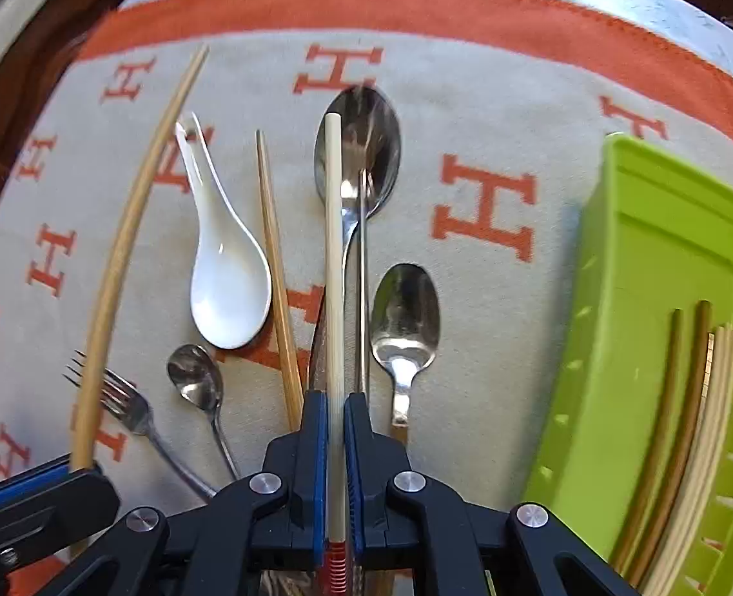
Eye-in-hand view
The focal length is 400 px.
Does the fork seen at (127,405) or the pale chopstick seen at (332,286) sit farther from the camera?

The fork is more distant.

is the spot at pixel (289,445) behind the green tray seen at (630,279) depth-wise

No

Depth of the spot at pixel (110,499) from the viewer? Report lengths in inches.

About 3.3 inches from the camera.

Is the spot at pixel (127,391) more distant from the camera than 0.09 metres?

Yes

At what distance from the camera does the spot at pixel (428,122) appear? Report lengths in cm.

Somewhere near 18.2 centimetres.

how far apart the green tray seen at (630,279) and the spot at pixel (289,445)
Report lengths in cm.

15.6 centimetres or so.

